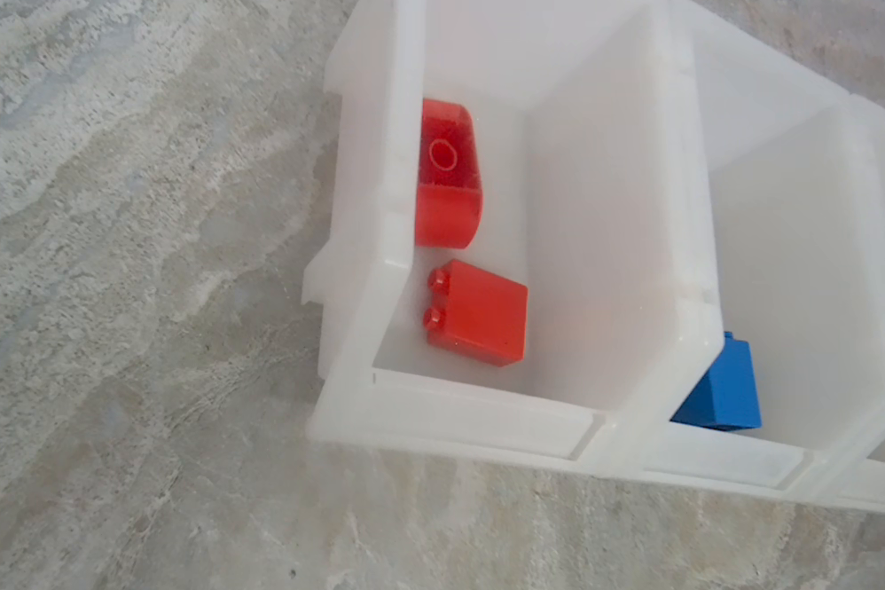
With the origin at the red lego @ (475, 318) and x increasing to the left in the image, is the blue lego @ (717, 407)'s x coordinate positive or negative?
negative
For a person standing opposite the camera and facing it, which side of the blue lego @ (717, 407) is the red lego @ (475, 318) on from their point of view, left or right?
right
